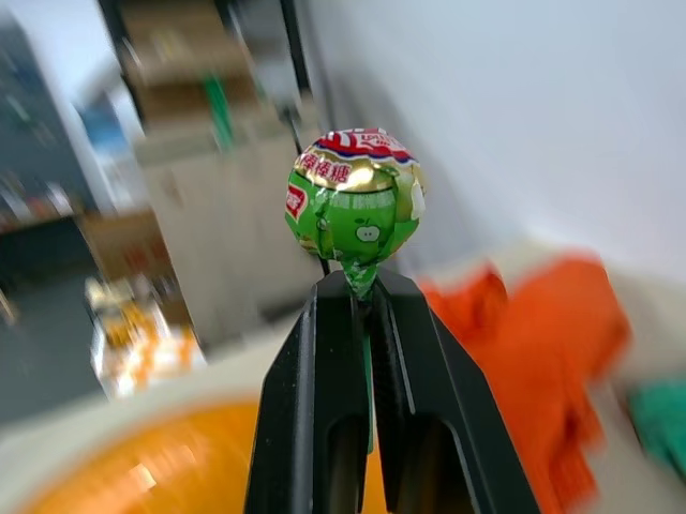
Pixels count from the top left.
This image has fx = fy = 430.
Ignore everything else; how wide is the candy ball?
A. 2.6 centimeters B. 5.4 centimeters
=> A. 2.6 centimeters
